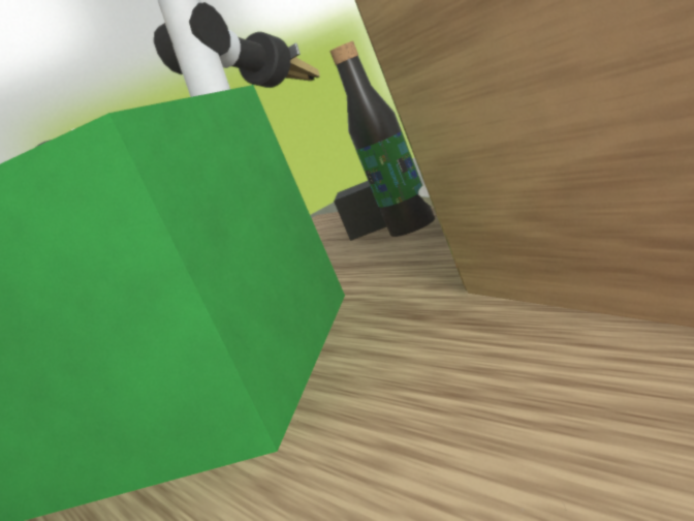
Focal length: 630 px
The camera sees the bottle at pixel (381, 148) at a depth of 28.9 inches.
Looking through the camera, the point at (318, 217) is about 44.3 inches away.
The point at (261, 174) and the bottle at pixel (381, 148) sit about 9.6 inches from each other.
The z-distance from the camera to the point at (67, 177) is 13.9 inches.
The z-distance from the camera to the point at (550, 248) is 15.7 inches.
